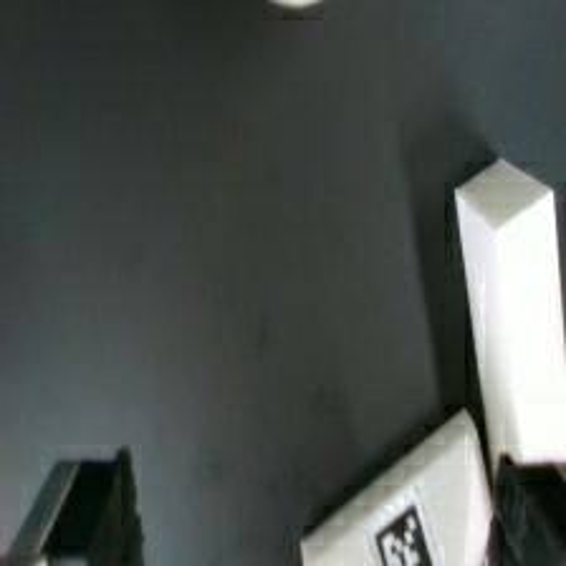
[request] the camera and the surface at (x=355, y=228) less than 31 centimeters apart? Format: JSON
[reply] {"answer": true}
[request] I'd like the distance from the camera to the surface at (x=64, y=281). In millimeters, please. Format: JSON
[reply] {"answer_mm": 156}
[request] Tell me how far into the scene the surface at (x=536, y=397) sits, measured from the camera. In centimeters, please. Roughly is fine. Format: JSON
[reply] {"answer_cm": 15}
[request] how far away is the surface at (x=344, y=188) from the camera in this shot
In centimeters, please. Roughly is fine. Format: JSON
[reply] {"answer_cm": 16}
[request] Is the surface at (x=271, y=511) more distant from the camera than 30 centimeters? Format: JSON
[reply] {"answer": false}
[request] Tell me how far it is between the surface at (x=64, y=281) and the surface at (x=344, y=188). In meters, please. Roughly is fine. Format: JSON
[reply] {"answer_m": 0.11}
